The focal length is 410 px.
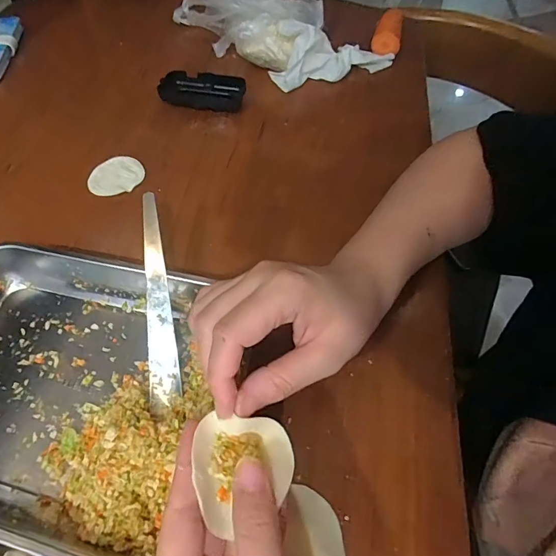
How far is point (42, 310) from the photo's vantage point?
0.340m

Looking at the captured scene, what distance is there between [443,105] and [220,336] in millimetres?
933

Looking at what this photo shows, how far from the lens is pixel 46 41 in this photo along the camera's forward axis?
57.1 cm

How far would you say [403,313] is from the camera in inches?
13.85

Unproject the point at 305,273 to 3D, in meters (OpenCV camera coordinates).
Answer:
(0.014, -0.004, 0.244)

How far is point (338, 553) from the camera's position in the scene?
27.3 centimetres

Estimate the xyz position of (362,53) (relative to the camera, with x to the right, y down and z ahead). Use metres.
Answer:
(0.120, -0.323, 0.561)

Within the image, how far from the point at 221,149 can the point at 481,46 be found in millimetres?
713

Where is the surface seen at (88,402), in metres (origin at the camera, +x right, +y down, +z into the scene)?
(-0.143, 0.092, 0.305)

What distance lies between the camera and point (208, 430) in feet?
0.780

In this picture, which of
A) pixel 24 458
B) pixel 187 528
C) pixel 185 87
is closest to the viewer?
pixel 187 528

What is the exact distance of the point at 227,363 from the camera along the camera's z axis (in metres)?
0.223

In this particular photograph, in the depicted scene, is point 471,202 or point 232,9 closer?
point 471,202

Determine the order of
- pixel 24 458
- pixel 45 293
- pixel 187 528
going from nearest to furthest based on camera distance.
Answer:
pixel 187 528 < pixel 24 458 < pixel 45 293

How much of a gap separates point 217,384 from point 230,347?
0.021m

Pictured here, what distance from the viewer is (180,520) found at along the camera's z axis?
0.207 metres

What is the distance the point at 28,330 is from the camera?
0.331m

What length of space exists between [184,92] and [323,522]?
469 mm

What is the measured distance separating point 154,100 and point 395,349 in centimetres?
40.7

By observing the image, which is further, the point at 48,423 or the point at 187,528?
the point at 48,423

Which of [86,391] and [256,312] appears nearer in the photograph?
[256,312]

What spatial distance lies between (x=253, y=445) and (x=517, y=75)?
1049 mm

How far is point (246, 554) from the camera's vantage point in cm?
18.5
